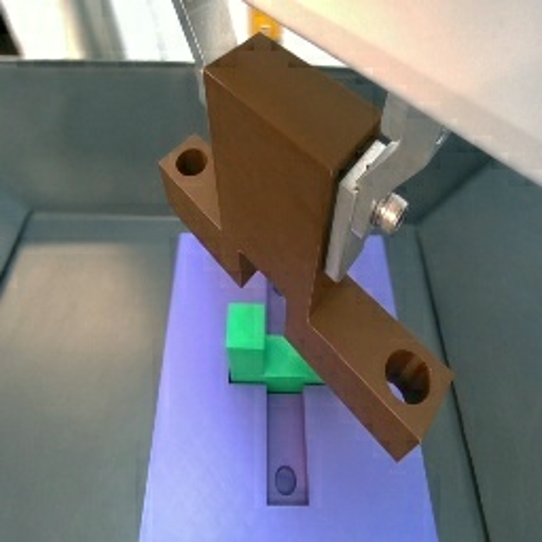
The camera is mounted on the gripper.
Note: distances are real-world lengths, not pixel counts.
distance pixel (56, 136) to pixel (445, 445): 50.9 cm
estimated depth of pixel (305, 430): 28.6 cm
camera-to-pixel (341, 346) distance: 14.9 cm
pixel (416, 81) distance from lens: 6.9 cm
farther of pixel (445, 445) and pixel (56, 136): Pixel (56, 136)
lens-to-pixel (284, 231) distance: 13.2 cm
